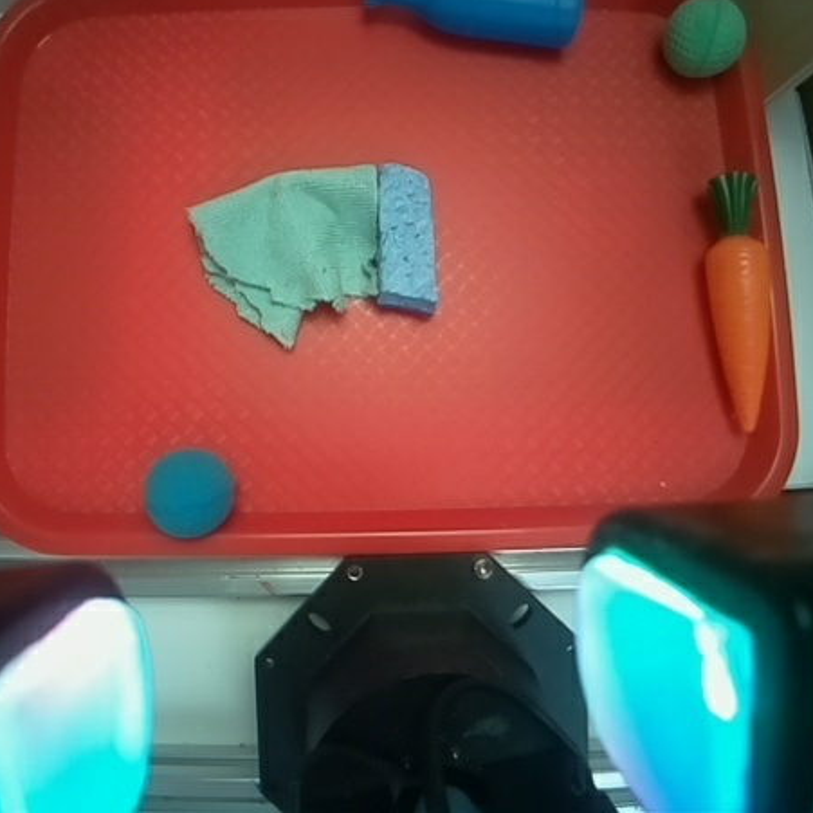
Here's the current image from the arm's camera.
the ball how wide
Round it. Roughly 0.04 m.
Estimate the camera's range to the ball. Round it. Close to 0.27 m.
